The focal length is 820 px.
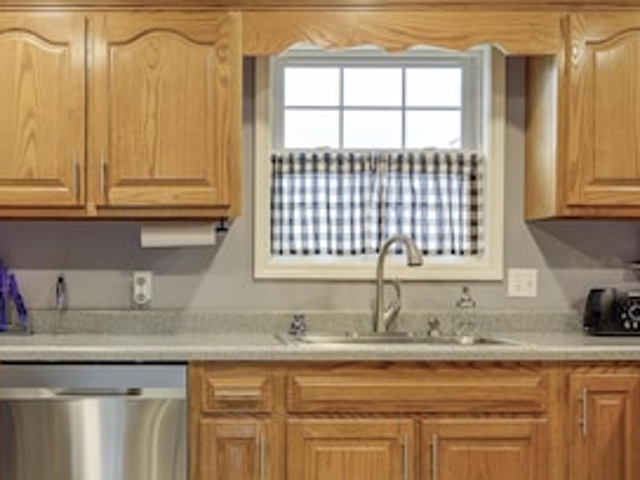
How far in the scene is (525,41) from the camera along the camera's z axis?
3.09 m

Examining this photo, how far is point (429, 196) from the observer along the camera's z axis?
340cm

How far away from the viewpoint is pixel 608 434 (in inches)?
108

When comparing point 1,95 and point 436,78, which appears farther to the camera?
point 436,78

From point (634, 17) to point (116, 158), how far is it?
1887 millimetres

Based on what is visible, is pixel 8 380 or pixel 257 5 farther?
pixel 257 5

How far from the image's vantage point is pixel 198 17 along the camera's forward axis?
2919 mm

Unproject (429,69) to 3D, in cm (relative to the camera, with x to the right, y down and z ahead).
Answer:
(43, -68, 348)

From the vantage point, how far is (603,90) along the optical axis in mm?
3113

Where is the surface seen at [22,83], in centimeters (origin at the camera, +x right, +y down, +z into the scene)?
(-105, -55, 282)

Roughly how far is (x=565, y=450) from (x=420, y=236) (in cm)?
103

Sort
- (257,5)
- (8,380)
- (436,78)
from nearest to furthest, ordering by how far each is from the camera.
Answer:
(8,380), (257,5), (436,78)

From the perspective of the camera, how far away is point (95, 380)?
2488mm

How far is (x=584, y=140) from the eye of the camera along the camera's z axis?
10.2 ft

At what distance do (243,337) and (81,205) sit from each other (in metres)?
0.78

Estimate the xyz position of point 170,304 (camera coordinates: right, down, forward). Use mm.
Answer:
(-595, 257, 3177)

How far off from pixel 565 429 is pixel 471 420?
1.00 feet

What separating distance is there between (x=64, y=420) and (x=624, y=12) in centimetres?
239

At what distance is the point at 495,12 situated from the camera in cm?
307

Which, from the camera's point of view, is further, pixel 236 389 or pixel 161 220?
pixel 161 220

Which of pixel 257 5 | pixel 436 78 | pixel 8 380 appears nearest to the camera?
pixel 8 380

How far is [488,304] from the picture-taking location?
3374 millimetres

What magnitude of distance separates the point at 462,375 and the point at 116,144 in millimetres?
1415
